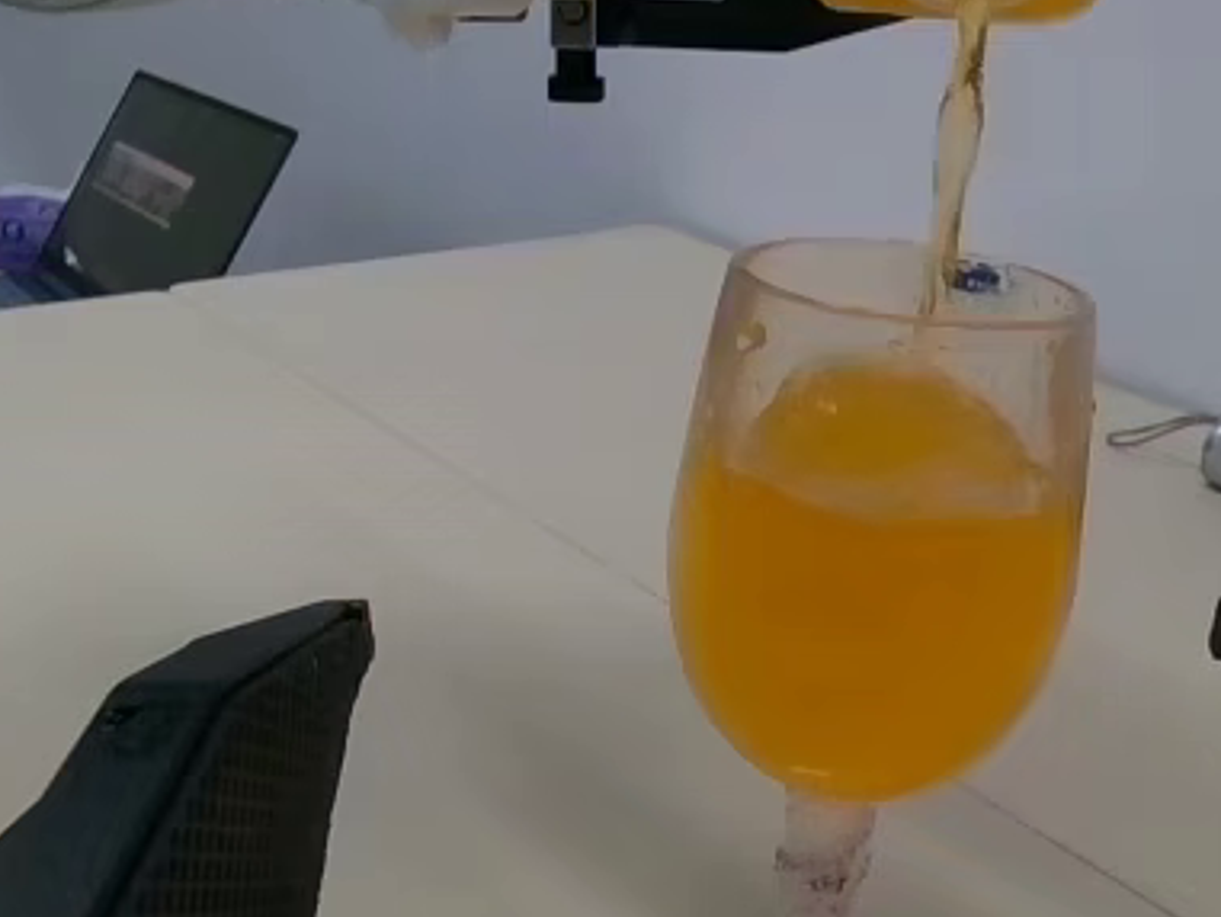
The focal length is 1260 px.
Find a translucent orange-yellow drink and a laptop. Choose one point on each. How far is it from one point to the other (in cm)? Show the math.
Translucent orange-yellow drink: at (879, 553), depth ≈ 19.2 cm
Laptop: at (181, 174), depth ≈ 113.4 cm
Difference in the image plane ≈ 56.9 cm
Depth difference = 113.4 − 19.2 = 94.2 cm
Distance = √(difference in the image plane² + depth difference²) = √(56.9² + 94.2²) = 110.1 cm
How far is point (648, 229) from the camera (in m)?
0.989
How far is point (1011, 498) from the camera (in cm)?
19.5
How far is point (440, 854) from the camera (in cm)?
32.4
